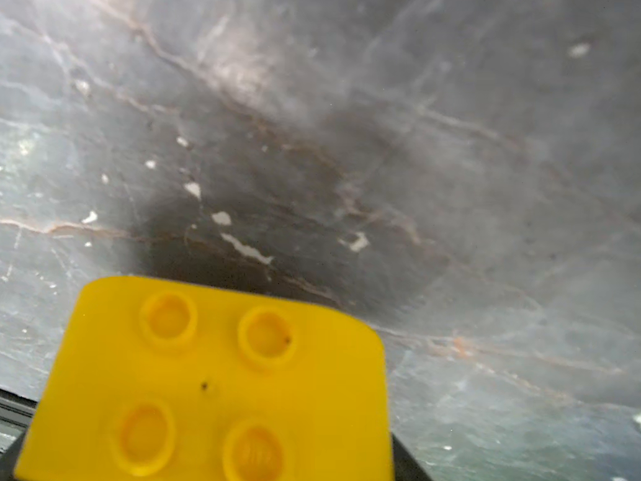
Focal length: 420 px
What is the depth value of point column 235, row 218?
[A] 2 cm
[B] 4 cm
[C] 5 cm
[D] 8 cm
D
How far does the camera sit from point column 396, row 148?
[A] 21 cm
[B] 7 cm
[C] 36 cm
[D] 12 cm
B
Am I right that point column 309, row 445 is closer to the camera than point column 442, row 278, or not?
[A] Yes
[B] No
A
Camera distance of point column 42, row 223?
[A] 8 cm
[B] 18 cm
A
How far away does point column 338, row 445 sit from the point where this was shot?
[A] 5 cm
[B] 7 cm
B
